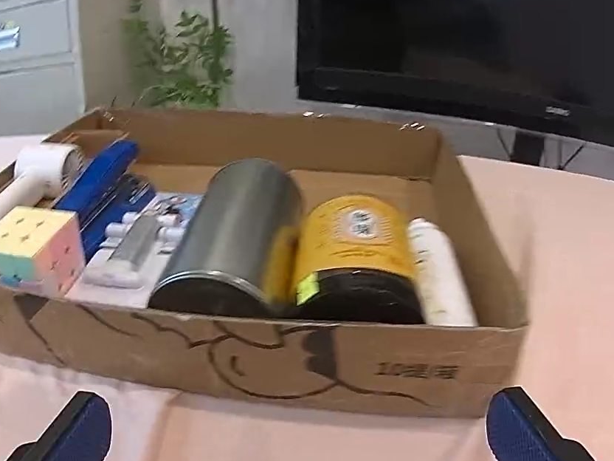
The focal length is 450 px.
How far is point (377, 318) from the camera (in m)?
0.277
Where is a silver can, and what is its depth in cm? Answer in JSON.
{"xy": [232, 261], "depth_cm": 29.3}
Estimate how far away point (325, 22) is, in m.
0.877
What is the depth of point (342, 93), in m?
0.958
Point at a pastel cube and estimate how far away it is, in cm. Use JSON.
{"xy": [31, 251], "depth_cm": 27.6}
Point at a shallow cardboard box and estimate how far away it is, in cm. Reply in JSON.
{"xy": [359, 368], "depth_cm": 25.5}
